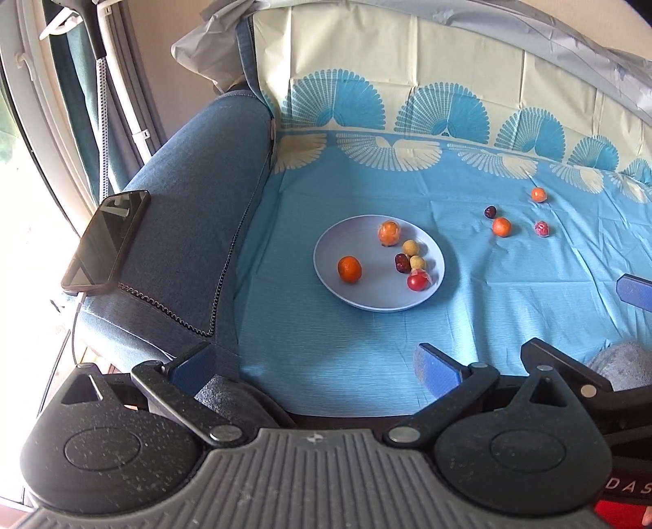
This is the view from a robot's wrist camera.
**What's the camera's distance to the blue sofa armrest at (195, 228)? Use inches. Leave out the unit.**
14.0

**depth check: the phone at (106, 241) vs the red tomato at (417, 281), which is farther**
red tomato

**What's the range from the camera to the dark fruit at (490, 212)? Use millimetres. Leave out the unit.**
498

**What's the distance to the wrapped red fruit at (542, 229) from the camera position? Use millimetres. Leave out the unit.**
451

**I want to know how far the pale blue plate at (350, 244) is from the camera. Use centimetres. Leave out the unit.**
46.7

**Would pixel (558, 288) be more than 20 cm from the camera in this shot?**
yep

